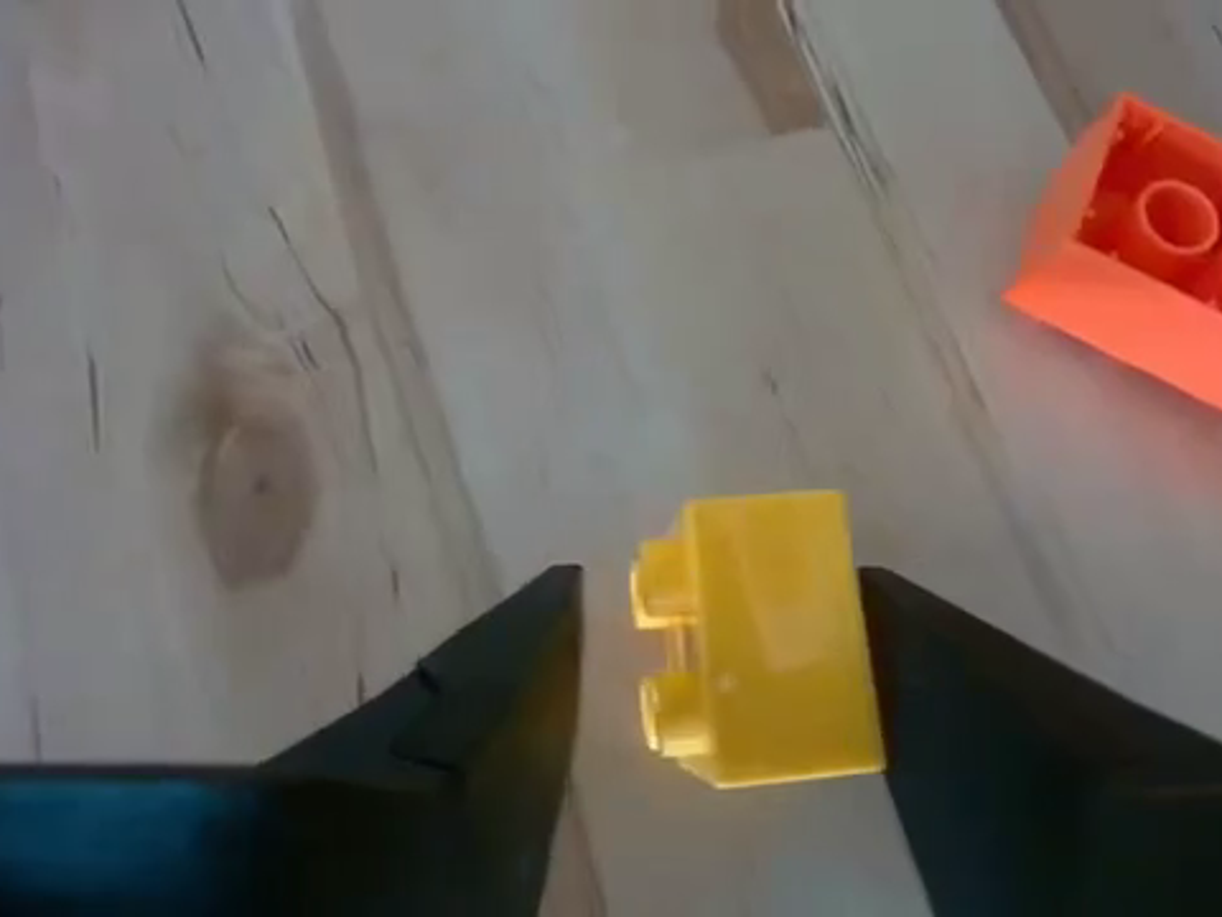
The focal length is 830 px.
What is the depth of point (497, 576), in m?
0.123
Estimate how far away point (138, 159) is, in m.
0.136
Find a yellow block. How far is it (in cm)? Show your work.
Location: (765, 632)
Edge pixels: (735, 497), (768, 783)
Size in pixels = √((768 − 735)² + (783 − 497)²) = 288 px
Actual size ≈ 3.2 cm
Depth = focal length × actual size ÷ size in pixels = 830 × 3.2 ÷ 288 = 9.2 cm
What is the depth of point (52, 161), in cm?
13.5
